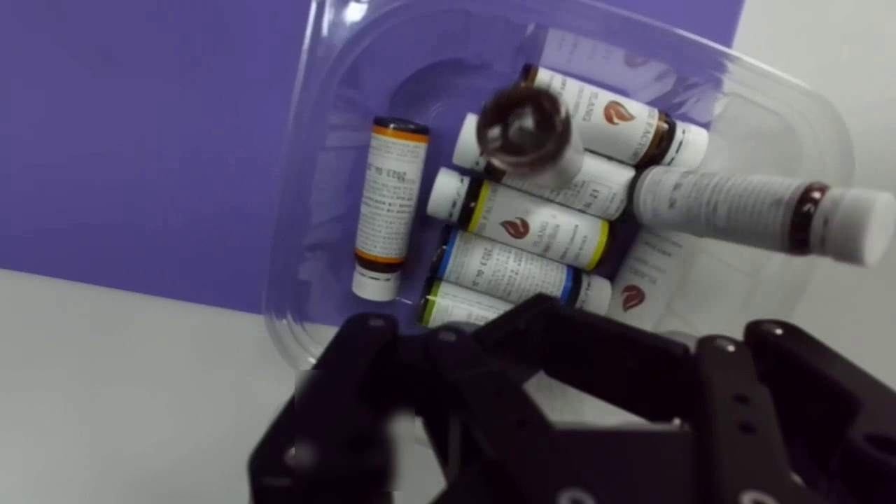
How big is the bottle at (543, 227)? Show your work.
Actual size ≈ 7.4 cm
Endpoints: (432, 190), (604, 248)
Size in pixels = √((604 − 432)² + (248 − 190)²) = 182 px
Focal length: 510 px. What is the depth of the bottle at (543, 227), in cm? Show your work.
Depth = focal length × actual size ÷ size in pixels = 510 × 7.4 ÷ 182 = 20.7 cm
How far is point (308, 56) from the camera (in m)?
0.227
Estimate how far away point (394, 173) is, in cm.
20.9
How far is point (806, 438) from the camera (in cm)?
10.2
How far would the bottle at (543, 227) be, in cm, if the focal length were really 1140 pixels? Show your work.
Depth = focal length × actual size ÷ size in pixels = 1140 × 7.4 ÷ 182 = 46.4 cm
